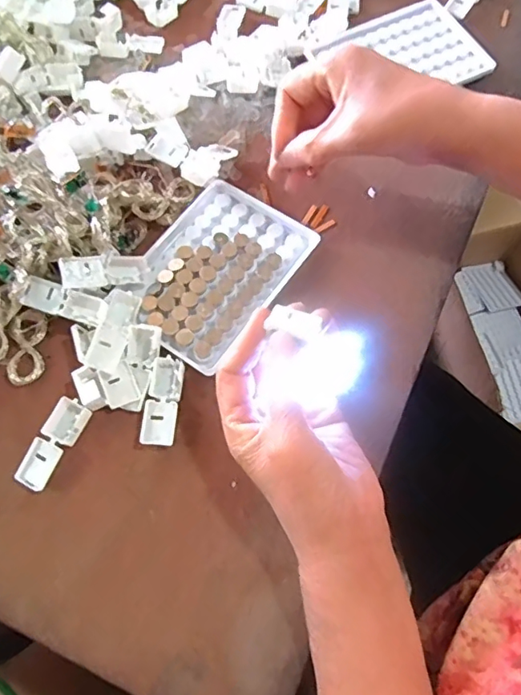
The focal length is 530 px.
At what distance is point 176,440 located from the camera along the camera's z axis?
0.33m

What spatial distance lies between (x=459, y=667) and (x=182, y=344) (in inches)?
9.54

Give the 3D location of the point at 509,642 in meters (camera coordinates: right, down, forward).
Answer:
(0.129, 0.153, 0.266)

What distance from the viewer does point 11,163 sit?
14.95 inches

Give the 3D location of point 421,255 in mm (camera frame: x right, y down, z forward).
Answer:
(116, -66, 377)

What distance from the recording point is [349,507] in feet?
0.85

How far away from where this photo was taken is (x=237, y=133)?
1.398 feet

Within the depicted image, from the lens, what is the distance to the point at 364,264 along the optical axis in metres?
0.38

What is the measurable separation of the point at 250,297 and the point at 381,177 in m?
0.14

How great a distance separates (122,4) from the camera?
49.1cm

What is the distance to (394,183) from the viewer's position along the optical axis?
0.40 metres

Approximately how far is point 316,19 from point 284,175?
20.2 cm

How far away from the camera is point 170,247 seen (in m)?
0.38

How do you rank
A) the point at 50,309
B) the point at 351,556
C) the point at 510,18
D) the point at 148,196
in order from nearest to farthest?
1. the point at 351,556
2. the point at 50,309
3. the point at 148,196
4. the point at 510,18

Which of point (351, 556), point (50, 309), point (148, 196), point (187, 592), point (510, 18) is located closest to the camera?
point (351, 556)

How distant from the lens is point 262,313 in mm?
277

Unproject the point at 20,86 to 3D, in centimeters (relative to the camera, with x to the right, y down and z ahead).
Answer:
(-19.3, -21.0, 43.8)

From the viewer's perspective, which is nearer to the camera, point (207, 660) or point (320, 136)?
point (207, 660)

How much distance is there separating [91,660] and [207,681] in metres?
0.06

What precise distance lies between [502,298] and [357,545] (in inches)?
39.87

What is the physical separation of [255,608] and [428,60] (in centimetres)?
43.8

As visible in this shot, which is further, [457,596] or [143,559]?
[457,596]

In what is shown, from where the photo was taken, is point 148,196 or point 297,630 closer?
point 297,630
